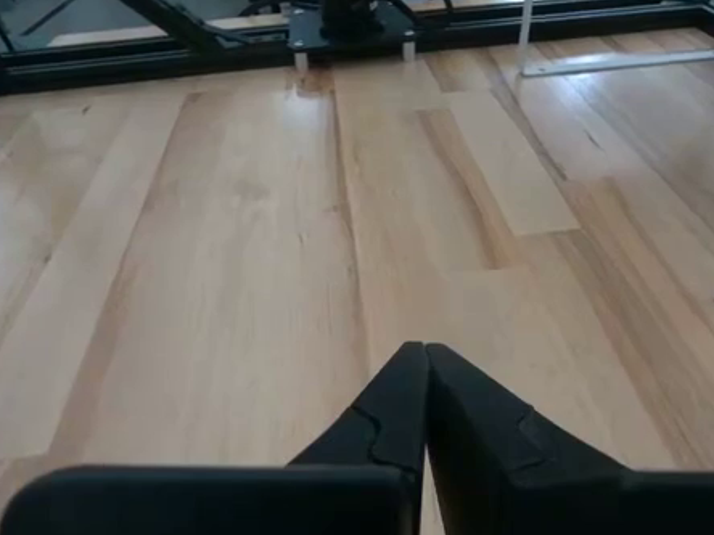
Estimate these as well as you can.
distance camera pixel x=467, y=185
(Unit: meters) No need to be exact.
0.34 m.
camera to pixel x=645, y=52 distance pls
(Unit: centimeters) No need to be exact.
49 cm.
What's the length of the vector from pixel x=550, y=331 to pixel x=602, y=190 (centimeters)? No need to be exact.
13 cm.
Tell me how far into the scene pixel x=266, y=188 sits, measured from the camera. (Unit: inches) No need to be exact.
14 in.
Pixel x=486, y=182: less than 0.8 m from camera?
Yes.
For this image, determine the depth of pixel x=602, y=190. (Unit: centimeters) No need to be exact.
33 cm.
